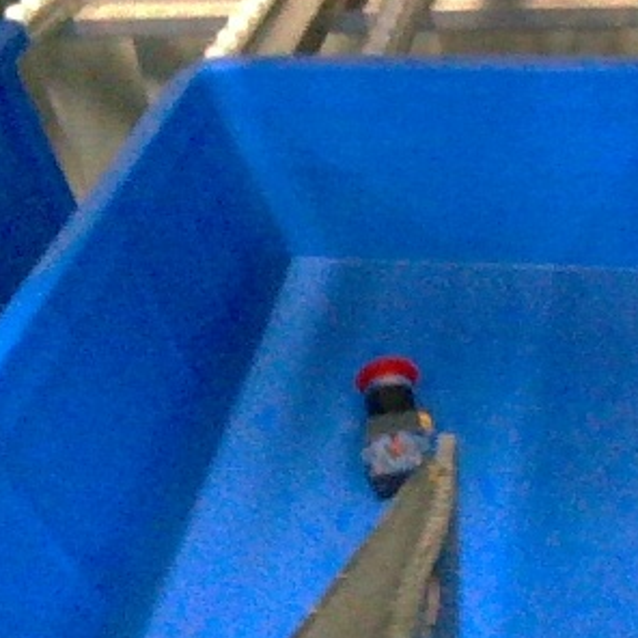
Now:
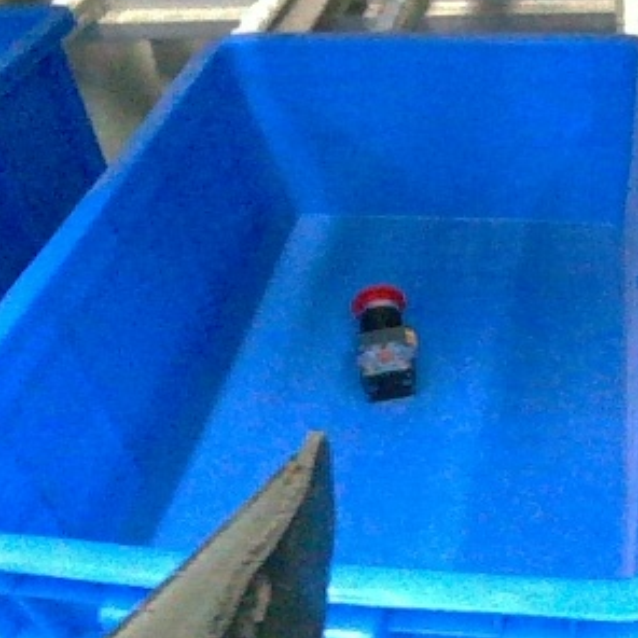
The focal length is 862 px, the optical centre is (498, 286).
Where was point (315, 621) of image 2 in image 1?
on the gripper
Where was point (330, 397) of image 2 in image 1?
[331, 495]
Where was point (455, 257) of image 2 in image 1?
[474, 310]
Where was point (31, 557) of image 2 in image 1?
out of view
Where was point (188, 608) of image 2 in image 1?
on the gripper
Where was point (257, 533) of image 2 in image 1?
on the gripper
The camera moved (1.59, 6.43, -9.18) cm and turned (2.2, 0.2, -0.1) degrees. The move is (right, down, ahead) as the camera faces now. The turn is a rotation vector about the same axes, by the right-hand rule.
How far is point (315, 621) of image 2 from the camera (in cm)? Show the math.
Match in image 1: it moves with the camera, so can't triangulate
Estimated depth ≈ 8.9 cm
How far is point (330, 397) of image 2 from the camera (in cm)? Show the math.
Match in image 1: (331, 495)
Lens distortion: small
Without the rotation = (331, 495) rotated by (-2.2, -0.2, 0.1) degrees = (326, 530)
Shift in y = 530 − 397 = 133 px
Pixels from centre = 530 − 286 = 244 px
Depth = (focal length × move down − pixels from centre × move ahead) / shift = (862 × 6.43 − 244 × (-9.18)) / 133 = (5542.66 − (-2239.92)) / 133 = 7782.58 / 133 = 58.5 cm
